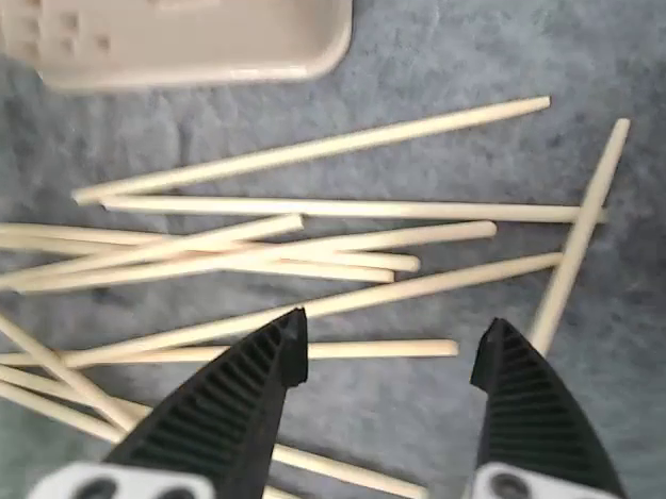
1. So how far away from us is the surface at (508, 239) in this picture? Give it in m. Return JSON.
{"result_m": 0.169}
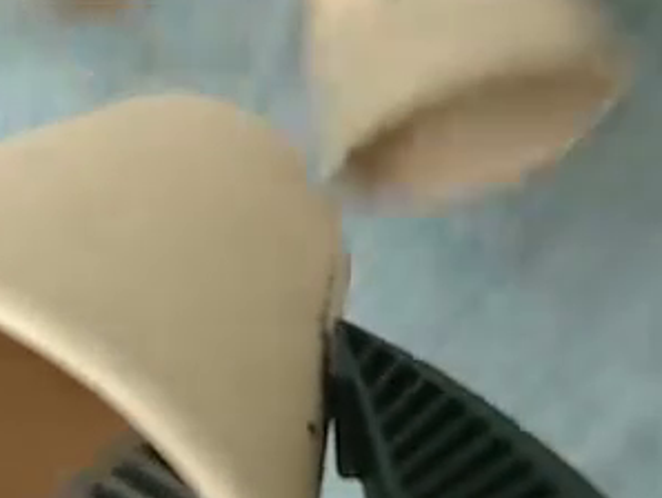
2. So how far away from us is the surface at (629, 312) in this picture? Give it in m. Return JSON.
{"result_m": 0.271}
